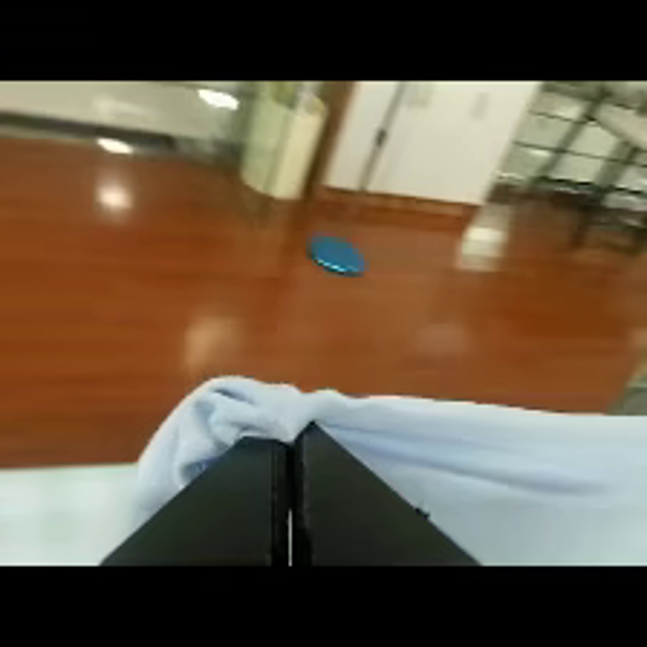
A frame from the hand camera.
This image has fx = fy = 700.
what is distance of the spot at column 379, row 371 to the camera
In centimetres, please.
213.4 centimetres or so.
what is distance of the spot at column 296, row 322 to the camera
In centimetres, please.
220.7 centimetres or so.
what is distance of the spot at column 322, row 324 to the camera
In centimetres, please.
223.0 centimetres or so.
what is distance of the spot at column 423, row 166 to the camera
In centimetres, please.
293.7 centimetres or so.
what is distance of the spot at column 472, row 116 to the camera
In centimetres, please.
286.3 centimetres or so.
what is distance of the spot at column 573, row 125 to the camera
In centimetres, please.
329.5 centimetres or so.
